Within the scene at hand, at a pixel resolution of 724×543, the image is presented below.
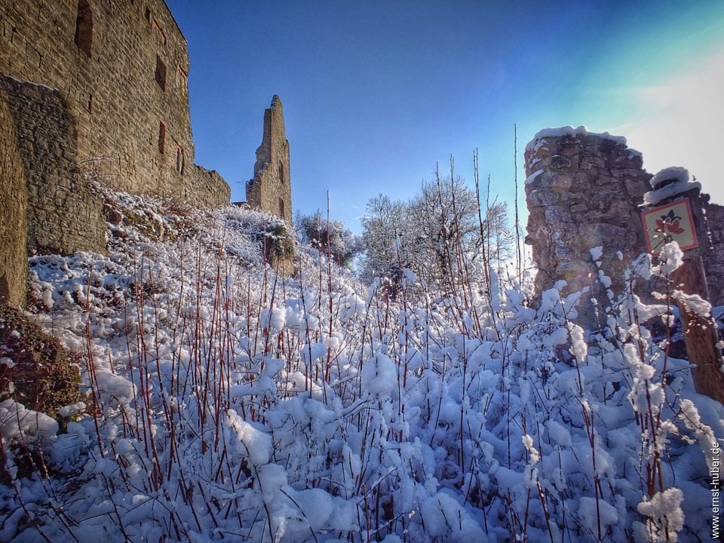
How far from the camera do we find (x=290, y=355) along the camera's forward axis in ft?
6.36

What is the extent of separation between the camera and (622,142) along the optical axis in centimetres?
356

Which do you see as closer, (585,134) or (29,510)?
(29,510)

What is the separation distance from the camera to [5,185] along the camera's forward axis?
2.41 meters

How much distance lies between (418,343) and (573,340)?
1039 millimetres

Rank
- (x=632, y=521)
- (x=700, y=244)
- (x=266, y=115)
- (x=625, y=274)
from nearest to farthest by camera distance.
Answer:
(x=632, y=521) < (x=625, y=274) < (x=700, y=244) < (x=266, y=115)

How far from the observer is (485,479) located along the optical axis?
1.41 m

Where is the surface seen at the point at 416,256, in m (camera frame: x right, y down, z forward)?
(2.17, -0.61, 13.11)

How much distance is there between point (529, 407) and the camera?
1707 mm

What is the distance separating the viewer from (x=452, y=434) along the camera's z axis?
169 cm

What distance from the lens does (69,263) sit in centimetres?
334

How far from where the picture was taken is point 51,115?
324 cm

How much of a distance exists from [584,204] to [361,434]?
3398 mm

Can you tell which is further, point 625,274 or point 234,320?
point 234,320

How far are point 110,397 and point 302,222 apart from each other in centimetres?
2048

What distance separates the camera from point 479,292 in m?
2.97

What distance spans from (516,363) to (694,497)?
1.05 m

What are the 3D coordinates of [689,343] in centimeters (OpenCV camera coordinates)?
(170, 37, 172)

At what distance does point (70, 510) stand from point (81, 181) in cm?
347

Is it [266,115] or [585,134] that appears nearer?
[585,134]

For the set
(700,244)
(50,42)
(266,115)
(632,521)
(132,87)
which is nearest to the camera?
(632,521)

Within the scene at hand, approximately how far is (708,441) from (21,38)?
299 inches

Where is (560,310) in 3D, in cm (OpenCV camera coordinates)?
(125, 24, 208)
